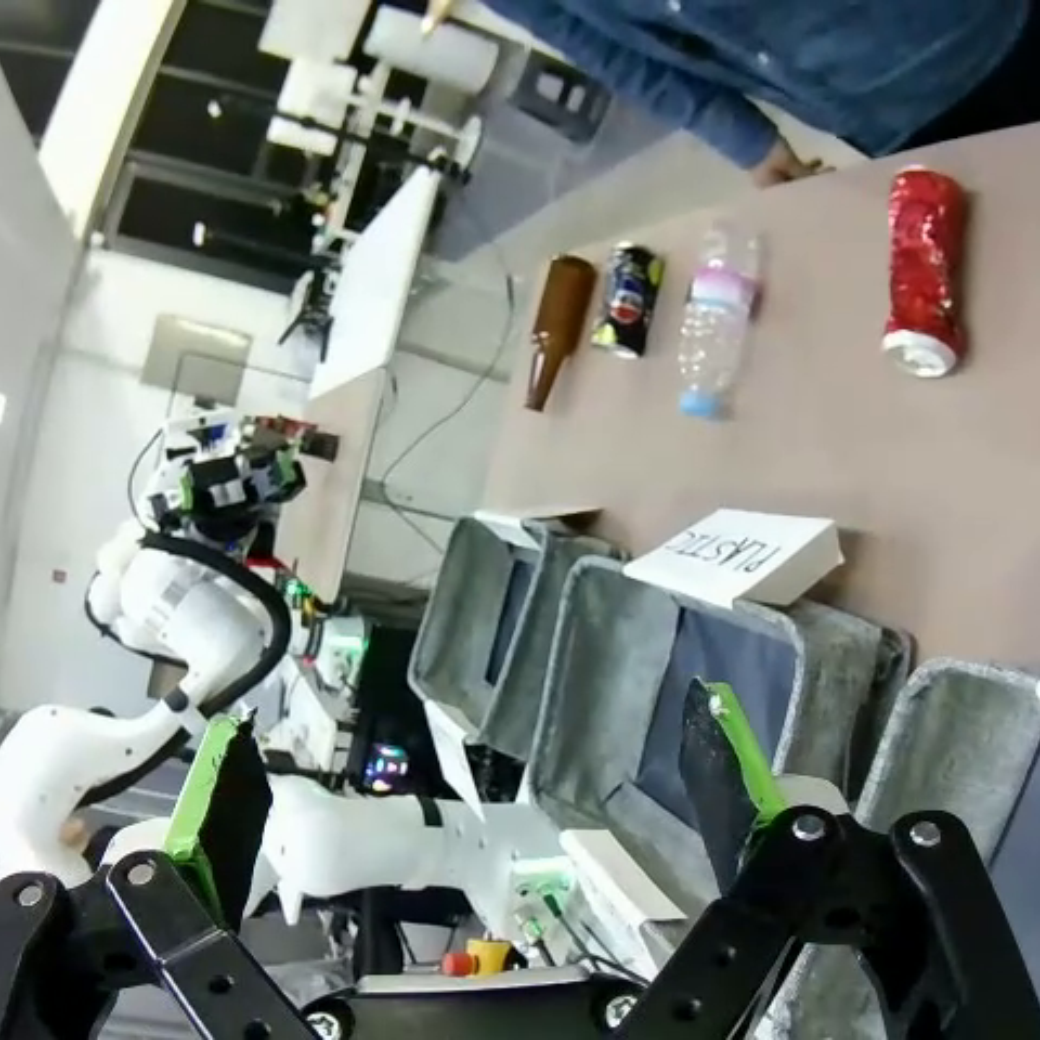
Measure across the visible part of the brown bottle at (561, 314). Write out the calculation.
Actual size: about 19.4 cm
Endpoints: (537, 410), (577, 257)
Size in pixels = sqrt((577 - 537)^2 + (410 - 257)^2) = 158 px
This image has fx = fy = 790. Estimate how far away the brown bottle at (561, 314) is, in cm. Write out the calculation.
Distance = focal length * actual size / size in pixels = 790 * 19.4 / 158 = 97.0 cm
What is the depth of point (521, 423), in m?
1.064
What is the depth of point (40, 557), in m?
5.063
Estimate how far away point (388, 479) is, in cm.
272.0
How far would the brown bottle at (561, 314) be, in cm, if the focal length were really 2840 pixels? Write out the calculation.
Distance = focal length * actual size / size in pixels = 2840 * 19.4 / 158 = 348.7 cm
